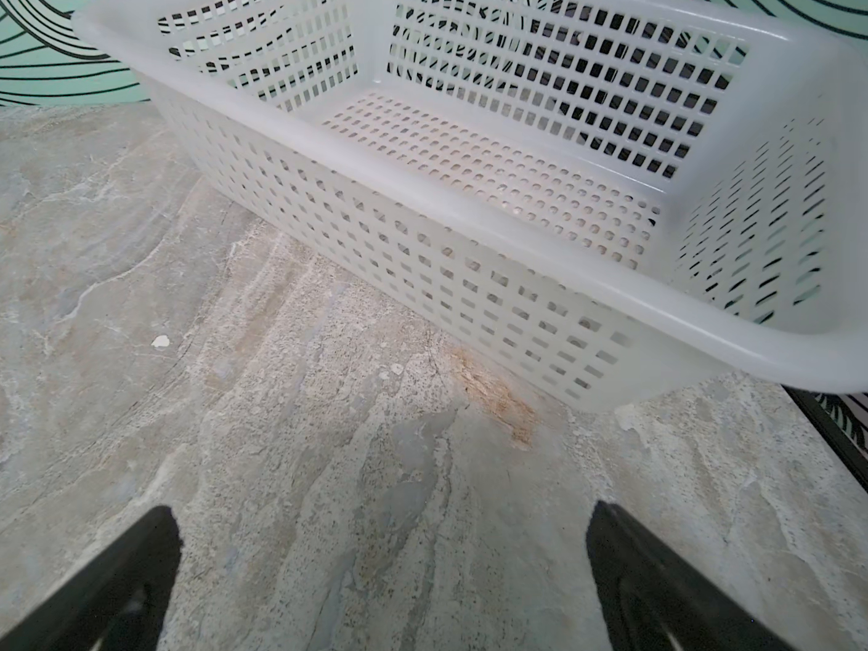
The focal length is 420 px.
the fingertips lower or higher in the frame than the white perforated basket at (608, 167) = lower
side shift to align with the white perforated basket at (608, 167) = 0.170 meters right
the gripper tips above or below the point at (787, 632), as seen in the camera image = above
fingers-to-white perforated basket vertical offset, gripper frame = 0.026 meters up
